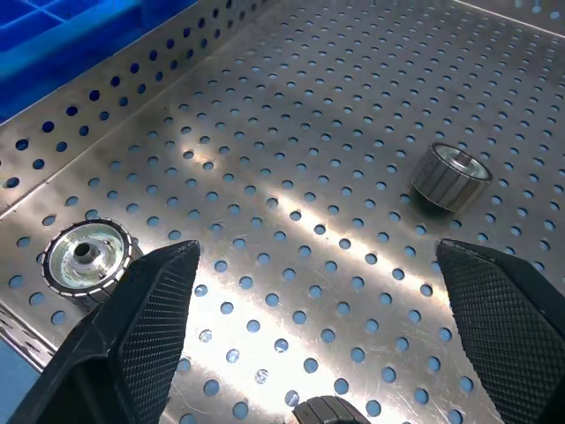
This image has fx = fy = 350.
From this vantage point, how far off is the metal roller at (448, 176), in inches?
7.6 in
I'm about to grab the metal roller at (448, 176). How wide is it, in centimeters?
3.7 cm
